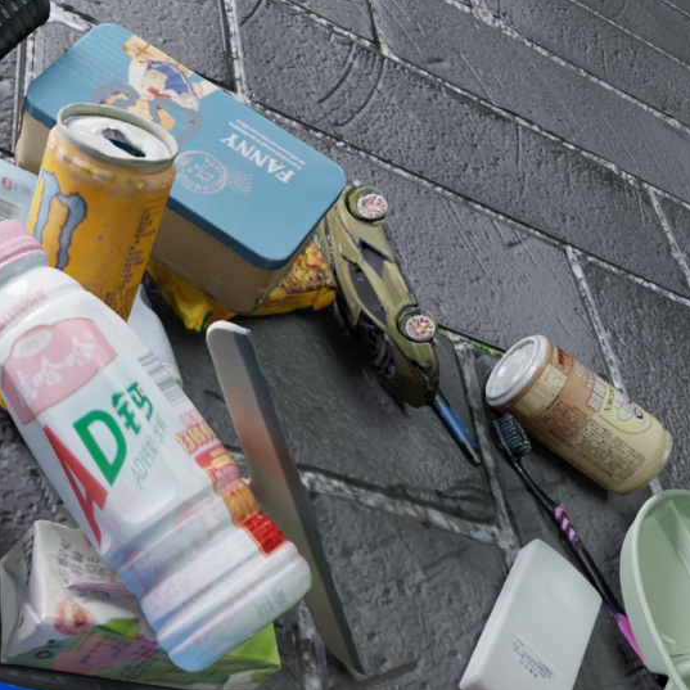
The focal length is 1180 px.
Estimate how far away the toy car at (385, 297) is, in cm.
73.8
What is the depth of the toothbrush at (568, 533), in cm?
74.7
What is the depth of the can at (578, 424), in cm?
79.4
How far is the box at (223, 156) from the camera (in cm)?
64.8
